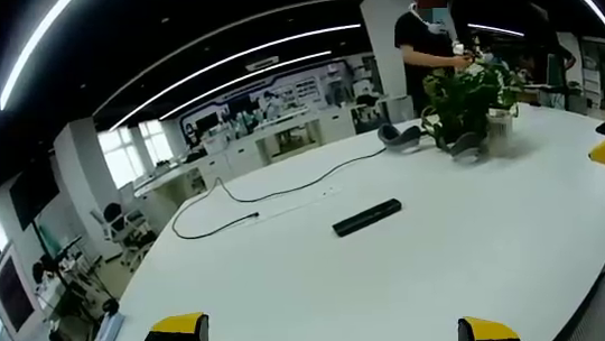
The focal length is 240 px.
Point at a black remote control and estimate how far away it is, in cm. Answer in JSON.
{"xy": [387, 209], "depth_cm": 48.2}
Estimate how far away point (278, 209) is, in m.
0.65
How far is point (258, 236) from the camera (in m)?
0.55
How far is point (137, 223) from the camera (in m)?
2.15
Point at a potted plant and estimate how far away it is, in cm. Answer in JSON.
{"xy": [469, 98], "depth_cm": 56.3}
